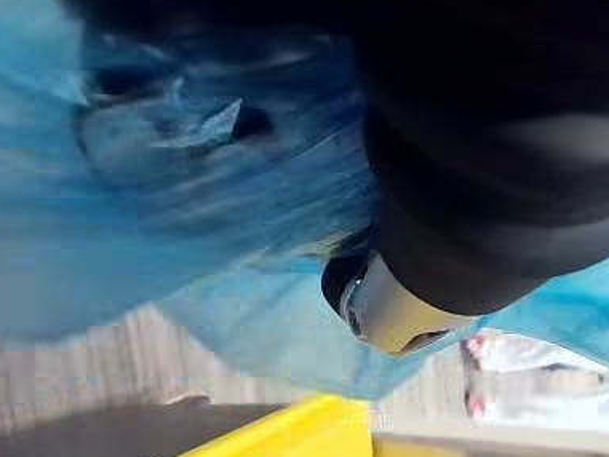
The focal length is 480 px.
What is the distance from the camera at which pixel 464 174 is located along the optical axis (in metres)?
0.063

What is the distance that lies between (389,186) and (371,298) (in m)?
0.033

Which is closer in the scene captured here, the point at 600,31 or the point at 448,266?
the point at 600,31

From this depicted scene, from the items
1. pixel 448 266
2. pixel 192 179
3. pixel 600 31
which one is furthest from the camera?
pixel 192 179

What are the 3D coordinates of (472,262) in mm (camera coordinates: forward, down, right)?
(73, 5, 26)

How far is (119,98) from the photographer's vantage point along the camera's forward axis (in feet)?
0.495

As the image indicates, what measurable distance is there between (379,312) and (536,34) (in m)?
0.065

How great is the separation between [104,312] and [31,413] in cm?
54.9

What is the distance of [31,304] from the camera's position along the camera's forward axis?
14.4cm

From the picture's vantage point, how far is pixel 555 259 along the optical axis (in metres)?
0.064

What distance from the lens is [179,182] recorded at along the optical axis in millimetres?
117

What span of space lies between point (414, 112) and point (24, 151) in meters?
0.125

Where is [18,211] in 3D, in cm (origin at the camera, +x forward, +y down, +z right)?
(14.4, -0.4, -7.9)

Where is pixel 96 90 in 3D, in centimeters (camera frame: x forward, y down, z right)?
(15.7, -4.1, -6.2)

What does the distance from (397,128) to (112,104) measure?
111mm

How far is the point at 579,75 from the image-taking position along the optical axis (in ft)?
0.163

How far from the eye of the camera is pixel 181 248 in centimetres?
11.9

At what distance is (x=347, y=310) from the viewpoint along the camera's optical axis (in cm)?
11.6

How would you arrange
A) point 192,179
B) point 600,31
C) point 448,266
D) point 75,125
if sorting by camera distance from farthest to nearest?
point 75,125 → point 192,179 → point 448,266 → point 600,31

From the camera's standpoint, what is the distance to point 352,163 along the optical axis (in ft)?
0.372

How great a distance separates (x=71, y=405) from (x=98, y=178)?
587mm

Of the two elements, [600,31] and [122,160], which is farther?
[122,160]
